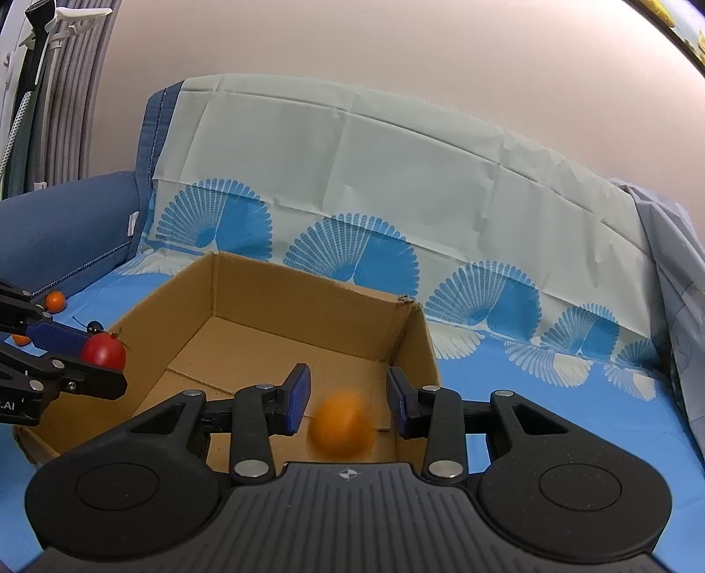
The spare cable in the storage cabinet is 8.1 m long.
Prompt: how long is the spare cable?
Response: The spare cable is 8.1 m long.

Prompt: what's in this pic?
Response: A wrist camera view of a black gripper in front of an open cardboard box, with a second gripper at the left by a red round item.

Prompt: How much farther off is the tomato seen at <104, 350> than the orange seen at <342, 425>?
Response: 2.3 cm

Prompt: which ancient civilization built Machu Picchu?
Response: The Inca built Machu Picchu.

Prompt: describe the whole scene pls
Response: A black two-fingered gripper points toward an open cardboard box sitting on blue fabric with a fan pattern. Another robot gripper comes in from the left near a shiny red round item, and small orange items lie behind it. A pale sheet with blue fan shapes hangs behind the box, in front of a plain beige wall.

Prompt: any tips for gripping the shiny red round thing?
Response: Grip gently, avoid squeezing

